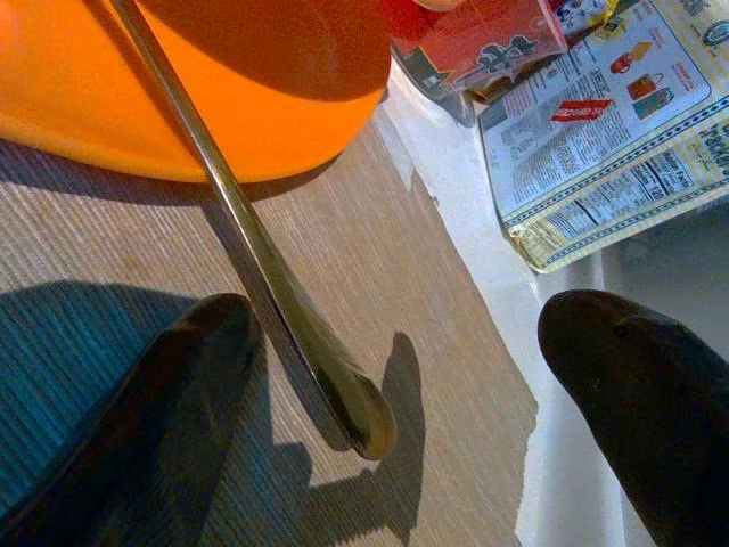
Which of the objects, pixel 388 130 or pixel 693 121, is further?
pixel 693 121

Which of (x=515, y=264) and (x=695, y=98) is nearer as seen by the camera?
(x=695, y=98)

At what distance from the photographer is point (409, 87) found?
0.935 ft

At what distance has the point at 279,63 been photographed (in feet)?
0.490

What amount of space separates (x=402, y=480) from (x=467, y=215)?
0.598 ft

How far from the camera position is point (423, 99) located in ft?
0.980

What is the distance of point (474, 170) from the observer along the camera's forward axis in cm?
33.7

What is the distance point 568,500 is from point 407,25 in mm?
262

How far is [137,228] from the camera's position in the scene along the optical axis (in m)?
0.097

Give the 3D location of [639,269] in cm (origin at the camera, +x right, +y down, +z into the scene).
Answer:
(24.1, 0.1, 40.4)

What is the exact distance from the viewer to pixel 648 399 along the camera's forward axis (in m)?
0.071

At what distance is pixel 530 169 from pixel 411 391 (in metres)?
0.229

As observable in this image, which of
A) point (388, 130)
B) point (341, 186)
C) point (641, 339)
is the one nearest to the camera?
point (641, 339)

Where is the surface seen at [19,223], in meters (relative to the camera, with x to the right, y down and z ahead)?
(-0.060, -0.008, 0.080)

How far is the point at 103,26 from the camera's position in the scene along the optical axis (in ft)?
0.325

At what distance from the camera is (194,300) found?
103mm

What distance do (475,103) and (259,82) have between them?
31.0 cm

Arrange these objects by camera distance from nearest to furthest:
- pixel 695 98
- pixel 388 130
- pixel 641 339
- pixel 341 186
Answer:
pixel 641 339, pixel 341 186, pixel 388 130, pixel 695 98

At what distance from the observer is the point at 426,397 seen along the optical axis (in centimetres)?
16.8

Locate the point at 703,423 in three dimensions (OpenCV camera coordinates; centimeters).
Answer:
(4.5, 2.1, 6.2)

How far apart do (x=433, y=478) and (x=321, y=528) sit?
0.181 ft

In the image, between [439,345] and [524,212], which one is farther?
[524,212]
